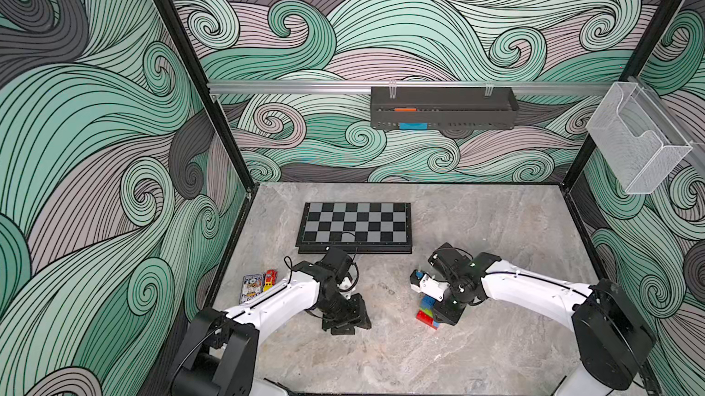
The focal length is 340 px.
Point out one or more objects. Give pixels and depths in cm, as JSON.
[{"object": "black grey chessboard", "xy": [374, 227], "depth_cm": 105.7}]
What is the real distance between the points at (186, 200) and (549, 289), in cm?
90.8
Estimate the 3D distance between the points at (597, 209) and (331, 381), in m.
0.966
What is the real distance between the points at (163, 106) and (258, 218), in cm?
44.0
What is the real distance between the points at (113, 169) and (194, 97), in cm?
36.6
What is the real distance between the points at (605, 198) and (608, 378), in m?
0.757
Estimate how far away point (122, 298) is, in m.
0.697
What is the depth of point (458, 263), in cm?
71.2
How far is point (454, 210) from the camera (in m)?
1.163
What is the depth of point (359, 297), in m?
0.784
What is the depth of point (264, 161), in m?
1.204
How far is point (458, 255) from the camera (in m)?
0.721
